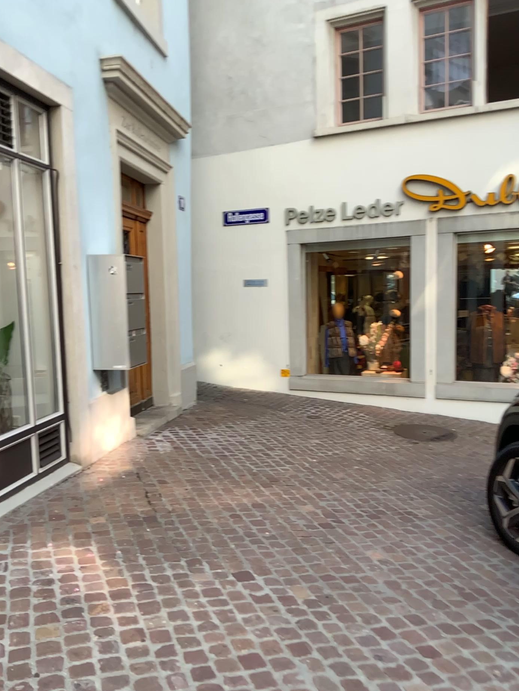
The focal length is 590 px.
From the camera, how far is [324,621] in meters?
2.62

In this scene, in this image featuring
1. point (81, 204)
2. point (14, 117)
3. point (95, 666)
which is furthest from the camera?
point (81, 204)

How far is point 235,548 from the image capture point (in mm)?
3266

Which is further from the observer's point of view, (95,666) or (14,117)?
(14,117)

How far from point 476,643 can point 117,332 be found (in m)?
3.37

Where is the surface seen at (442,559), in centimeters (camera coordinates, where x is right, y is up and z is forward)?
(105, -123, 340)

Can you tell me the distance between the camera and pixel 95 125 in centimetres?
491

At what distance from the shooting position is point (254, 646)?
2.37 m

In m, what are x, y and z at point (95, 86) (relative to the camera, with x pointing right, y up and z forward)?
(-1.35, 2.13, 4.90)

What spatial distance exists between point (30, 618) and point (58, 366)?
226cm

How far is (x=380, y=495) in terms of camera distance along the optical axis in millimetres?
4399

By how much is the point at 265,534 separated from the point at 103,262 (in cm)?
252

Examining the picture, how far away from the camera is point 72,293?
4.47m

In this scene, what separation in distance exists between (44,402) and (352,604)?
279cm

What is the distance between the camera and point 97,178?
4.96 meters

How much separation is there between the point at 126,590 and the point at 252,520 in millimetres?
1142

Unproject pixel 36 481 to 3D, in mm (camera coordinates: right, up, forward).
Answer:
(-1513, -921, 4022)

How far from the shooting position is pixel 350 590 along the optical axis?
292 cm

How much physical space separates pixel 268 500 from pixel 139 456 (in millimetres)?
1332

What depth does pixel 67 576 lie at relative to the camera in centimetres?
281

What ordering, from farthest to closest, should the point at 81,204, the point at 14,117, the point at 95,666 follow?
the point at 81,204 > the point at 14,117 > the point at 95,666
